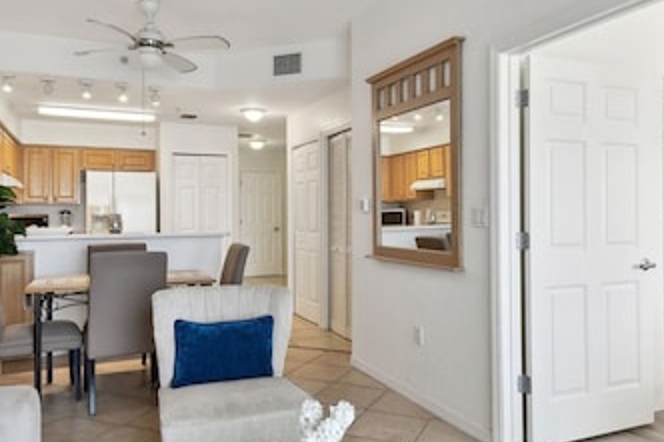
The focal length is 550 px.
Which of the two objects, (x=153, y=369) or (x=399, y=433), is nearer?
(x=399, y=433)

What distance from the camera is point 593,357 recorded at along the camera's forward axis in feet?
9.74

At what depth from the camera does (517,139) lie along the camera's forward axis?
2.88 m

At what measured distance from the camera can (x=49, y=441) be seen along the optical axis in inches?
120

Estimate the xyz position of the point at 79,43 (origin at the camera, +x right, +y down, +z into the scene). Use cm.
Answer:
(-222, -156, 486)

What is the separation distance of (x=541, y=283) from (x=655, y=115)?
1.25m

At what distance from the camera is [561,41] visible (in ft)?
9.32

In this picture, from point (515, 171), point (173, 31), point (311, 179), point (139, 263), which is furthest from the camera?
point (311, 179)

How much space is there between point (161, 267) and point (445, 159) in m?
1.95

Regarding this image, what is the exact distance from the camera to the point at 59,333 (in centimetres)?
363

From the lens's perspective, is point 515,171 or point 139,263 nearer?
point 515,171

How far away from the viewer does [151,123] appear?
7.57m

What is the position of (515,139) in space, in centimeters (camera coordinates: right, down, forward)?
(96, -43, 288)

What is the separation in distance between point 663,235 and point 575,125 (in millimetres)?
902

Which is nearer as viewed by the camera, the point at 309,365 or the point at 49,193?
the point at 309,365

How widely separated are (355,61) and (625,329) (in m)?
2.76

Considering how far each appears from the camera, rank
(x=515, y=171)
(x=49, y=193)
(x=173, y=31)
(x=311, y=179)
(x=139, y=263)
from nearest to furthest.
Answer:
(x=515, y=171), (x=139, y=263), (x=173, y=31), (x=311, y=179), (x=49, y=193)

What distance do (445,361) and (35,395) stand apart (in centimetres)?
228

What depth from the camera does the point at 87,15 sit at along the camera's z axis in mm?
4242

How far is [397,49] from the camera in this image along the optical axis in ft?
12.6

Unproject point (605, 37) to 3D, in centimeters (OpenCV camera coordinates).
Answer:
(152, -103, 306)

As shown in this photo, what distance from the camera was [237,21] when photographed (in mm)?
4409

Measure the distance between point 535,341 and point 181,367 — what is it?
5.79ft
